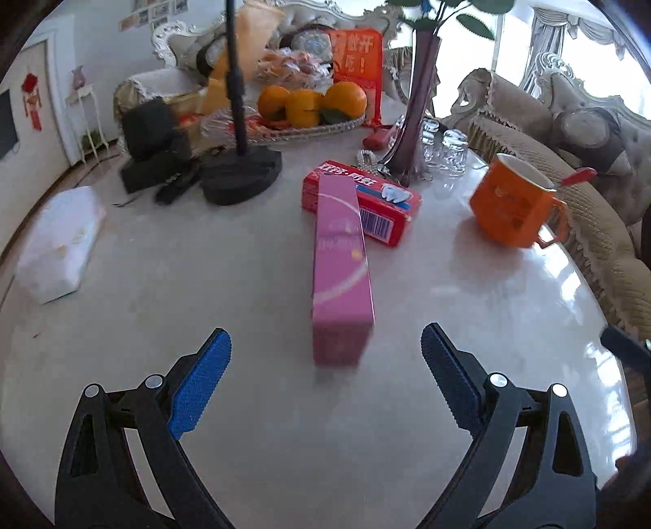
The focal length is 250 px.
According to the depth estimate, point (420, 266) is 201 millimeters from the camera.
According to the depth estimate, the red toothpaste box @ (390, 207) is 199 millimeters from the camera.
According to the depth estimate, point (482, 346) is 150 millimeters from the camera.
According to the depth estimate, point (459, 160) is 318 millimeters from the camera.
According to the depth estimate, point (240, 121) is 236 millimeters from the camera.
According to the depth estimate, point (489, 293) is 183 millimeters from the camera.
